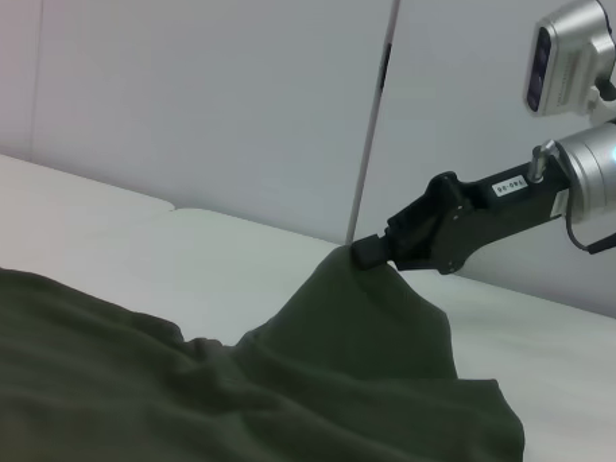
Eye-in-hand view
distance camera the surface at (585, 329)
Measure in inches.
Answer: Maybe 28.1 in.
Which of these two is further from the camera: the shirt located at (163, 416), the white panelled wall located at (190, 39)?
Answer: That's the white panelled wall.
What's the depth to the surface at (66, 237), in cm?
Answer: Looks like 69.6 cm.
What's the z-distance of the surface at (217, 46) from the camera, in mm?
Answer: It's roughly 845 mm from the lens.
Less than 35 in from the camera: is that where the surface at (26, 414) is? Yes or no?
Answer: yes
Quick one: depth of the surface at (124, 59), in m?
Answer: Close to 0.881 m.
